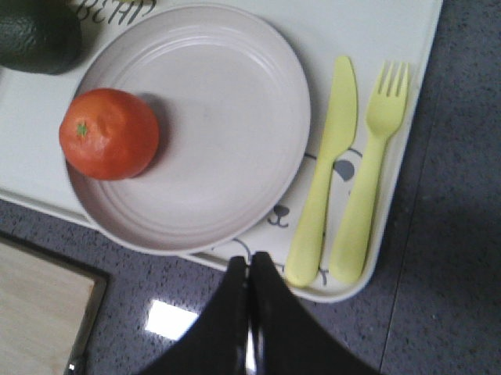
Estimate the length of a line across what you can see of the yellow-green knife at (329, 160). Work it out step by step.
True size ~ 16.5 cm
Edges: (298, 286), (352, 68)
Size in the image = sqrt((352 - 298)**2 + (286 - 68)**2) = 225 px
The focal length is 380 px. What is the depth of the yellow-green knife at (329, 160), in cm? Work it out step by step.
Depth = focal length * true size / size in the image = 380 * 16.5 / 225 = 27.9 cm
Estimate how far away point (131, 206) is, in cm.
31.4
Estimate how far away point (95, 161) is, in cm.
27.6
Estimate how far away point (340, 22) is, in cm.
30.3
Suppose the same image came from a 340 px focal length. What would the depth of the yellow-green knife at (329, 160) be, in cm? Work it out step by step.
Depth = focal length * true size / size in the image = 340 * 16.5 / 225 = 24.9 cm
